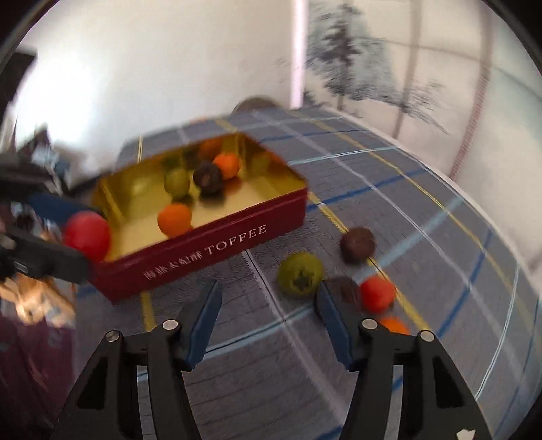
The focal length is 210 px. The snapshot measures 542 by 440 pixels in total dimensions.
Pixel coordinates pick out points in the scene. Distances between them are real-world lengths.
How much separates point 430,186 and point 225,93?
161.1cm

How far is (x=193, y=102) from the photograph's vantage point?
1.330 m

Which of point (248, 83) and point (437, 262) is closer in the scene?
point (437, 262)

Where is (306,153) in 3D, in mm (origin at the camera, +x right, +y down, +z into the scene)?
(66, -138, 353)

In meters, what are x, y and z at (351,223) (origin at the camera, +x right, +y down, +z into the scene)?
(0.097, -0.008, 0.234)

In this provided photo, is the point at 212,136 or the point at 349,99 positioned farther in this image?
the point at 349,99

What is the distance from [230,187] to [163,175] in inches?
4.27

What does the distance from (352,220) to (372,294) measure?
4.34 inches

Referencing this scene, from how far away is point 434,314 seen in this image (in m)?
0.149

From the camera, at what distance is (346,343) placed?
6.3cm

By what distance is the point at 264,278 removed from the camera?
0.184 metres

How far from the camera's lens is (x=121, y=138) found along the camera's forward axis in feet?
4.090

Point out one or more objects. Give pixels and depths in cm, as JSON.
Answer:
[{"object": "tin", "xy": [216, 244], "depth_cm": 17.6}, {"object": "loose green fruit", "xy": [300, 275], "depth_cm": 15.3}]

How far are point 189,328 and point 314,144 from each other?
15.56 inches

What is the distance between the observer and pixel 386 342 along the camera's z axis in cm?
5.8

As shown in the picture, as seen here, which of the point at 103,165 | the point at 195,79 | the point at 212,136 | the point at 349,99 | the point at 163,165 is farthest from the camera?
the point at 103,165

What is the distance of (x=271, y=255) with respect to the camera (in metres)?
0.201

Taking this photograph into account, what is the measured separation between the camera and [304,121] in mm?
493
